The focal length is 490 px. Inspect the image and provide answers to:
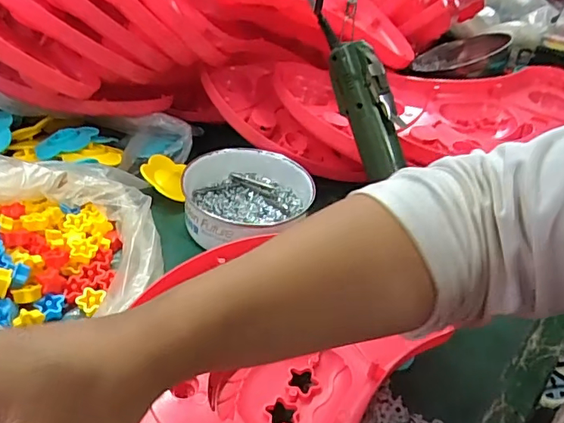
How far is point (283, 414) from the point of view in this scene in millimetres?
362

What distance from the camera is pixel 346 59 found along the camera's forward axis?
1.636 feet

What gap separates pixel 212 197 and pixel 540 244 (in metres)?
0.382

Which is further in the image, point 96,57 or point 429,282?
point 96,57

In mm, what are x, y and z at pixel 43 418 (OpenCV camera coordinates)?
(-88, 76, 168)

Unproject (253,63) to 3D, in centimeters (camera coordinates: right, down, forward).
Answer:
(-3.9, -19.5, 66.8)

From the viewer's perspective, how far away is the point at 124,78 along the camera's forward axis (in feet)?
1.804

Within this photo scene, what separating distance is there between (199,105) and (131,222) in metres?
0.231

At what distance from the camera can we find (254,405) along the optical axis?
14.14 inches

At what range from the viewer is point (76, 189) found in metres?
0.496

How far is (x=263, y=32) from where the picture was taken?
2.054ft

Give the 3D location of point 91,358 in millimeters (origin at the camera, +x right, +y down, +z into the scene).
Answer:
(-76, 58, 184)

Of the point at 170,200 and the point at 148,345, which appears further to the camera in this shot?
the point at 170,200

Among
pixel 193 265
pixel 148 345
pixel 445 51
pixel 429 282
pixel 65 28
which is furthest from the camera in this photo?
pixel 445 51

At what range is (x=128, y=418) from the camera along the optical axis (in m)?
0.190

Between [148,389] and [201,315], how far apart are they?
4.0 centimetres

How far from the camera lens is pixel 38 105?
0.563m

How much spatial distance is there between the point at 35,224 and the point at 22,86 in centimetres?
17.4

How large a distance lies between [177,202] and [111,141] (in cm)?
13.5

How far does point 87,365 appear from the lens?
0.181m

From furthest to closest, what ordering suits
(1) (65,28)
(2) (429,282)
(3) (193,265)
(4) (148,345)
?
(1) (65,28) → (3) (193,265) → (2) (429,282) → (4) (148,345)

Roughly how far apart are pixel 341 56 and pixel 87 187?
0.289m

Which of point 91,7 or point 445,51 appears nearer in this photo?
point 91,7
